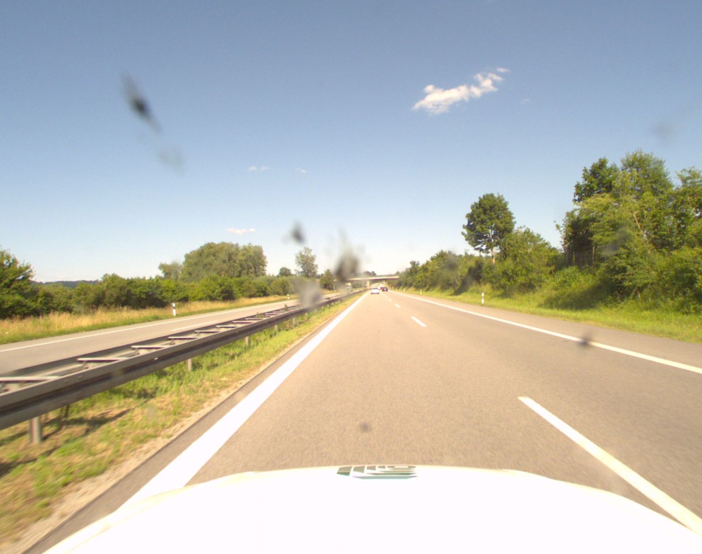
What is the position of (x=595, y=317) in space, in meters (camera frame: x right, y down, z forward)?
(10.47, 1.70, 20.11)

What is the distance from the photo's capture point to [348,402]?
631 centimetres

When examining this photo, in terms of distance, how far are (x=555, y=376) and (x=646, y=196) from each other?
2461 centimetres

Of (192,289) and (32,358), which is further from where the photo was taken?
(192,289)

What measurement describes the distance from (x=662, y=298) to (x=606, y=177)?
14315 mm

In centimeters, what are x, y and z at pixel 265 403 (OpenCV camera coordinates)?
(-112, 166, 644)

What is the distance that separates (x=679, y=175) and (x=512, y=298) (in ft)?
56.7

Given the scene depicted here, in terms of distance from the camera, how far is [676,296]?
1905 cm

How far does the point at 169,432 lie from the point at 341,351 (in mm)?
6357

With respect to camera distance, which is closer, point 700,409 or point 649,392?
point 700,409

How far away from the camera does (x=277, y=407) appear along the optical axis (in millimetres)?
6183

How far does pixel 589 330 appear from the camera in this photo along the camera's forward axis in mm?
15530

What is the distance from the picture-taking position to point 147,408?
19.8 ft

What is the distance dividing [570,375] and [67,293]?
43221mm

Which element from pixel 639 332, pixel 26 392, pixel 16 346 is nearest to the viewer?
pixel 26 392

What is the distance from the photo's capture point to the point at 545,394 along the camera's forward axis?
6501 millimetres

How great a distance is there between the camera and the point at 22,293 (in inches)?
1371

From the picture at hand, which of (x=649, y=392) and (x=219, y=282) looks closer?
(x=649, y=392)

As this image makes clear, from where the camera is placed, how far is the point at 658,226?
89.0ft

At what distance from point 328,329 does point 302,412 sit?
11.6 meters

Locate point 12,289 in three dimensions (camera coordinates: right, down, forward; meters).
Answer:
(-23.55, 0.89, 34.67)

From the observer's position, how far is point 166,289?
5467 cm

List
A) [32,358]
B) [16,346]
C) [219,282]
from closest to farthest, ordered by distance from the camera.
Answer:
1. [32,358]
2. [16,346]
3. [219,282]
